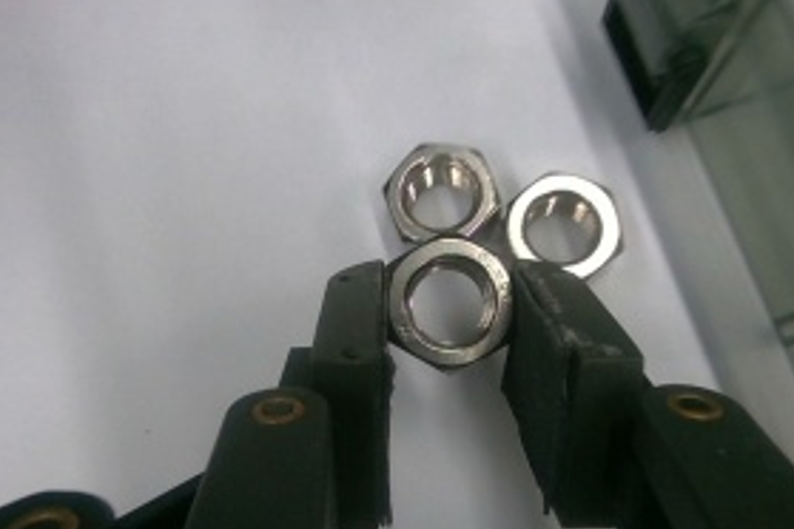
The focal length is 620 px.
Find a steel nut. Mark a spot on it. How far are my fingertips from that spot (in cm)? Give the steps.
Where the fingertips would meet: pixel (454, 368), depth ≈ 11.2 cm
Steel nut: pixel (442, 166), depth ≈ 12.2 cm
Forward = object depth - fingertip depth = 12.2 - 11.2 = 1.0 cm
Right of the fingertips ≈ -0.2 cm
Down from the fingertips ≈ -3.9 cm
Total distance = sqrt(forward^2 + right^2 + down^2) = sqrt(1.0^2 + (-0.2)^2 + (-3.9)^2) = 4.0 cm
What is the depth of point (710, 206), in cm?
12.4
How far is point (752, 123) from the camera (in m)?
0.101
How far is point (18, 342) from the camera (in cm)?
13.5
